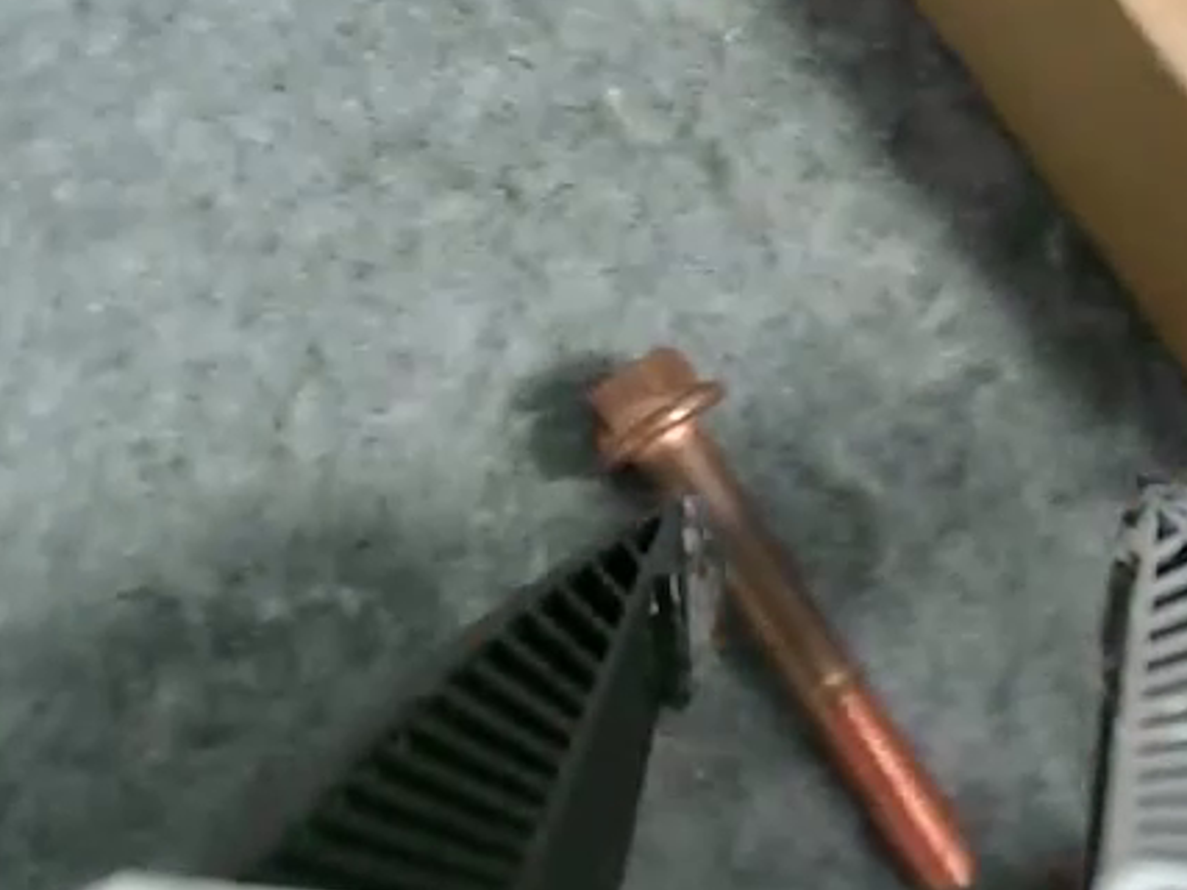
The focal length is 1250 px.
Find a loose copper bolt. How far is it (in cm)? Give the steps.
Pixel: (771, 599)
Edges: (627, 362), (914, 883)
Span in pixels = √((914 − 627)² + (883 − 362)²) = 595 px
Actual span ≈ 7.2 cm
Depth = focal length × actual span / span in pixels = 1250 × 7.2 / 595 = 15.1 cm
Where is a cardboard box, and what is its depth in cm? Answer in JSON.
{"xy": [1143, 165], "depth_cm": 15.7}
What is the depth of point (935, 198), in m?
0.18
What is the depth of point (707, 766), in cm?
15.1
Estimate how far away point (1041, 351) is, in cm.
17.3
